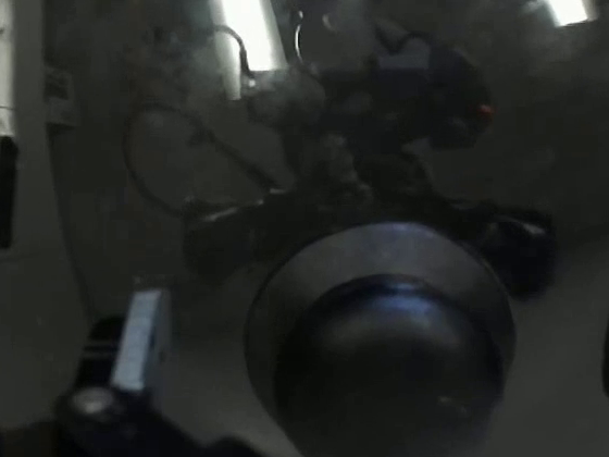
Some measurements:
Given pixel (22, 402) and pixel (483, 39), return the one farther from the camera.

pixel (22, 402)

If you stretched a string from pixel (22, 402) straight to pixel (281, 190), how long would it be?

about 9.7 cm

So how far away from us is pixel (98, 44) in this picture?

about 19.1 cm

